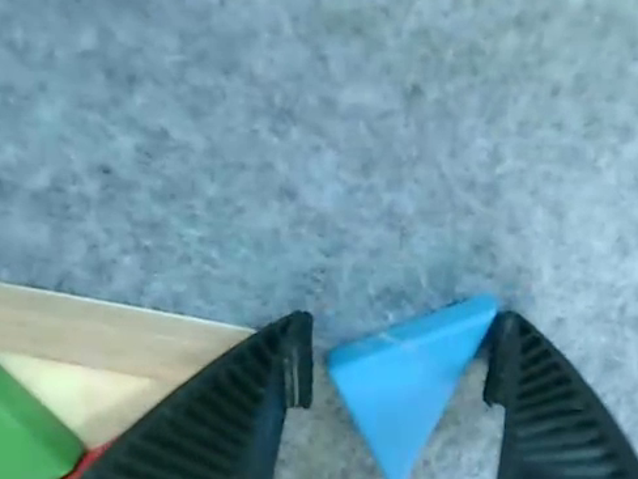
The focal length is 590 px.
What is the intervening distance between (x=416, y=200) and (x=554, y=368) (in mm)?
37

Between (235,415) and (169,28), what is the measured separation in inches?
2.51

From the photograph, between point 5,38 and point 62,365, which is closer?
point 5,38

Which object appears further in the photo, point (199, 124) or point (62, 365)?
point (62, 365)

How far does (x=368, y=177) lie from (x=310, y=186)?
1.1cm

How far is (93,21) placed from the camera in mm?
100

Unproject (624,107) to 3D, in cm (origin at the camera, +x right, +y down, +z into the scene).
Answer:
(5.1, -2.2, 9.7)

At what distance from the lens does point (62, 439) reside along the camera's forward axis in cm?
12.7

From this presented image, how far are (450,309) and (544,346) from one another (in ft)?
0.059

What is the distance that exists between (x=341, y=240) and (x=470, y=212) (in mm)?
24

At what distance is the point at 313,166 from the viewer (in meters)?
0.106

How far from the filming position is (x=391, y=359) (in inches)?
4.32

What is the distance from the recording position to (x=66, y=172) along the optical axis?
111 millimetres

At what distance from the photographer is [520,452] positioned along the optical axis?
0.084 meters

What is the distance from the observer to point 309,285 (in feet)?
0.379

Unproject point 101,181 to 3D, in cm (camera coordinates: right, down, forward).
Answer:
(-4.0, -1.1, 11.1)

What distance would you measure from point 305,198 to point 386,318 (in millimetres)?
29

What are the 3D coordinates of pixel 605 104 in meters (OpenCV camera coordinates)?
(0.048, -0.023, 0.097)

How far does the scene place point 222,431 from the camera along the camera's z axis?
91mm

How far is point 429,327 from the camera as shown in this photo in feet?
0.360

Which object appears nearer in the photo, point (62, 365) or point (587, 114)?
point (587, 114)
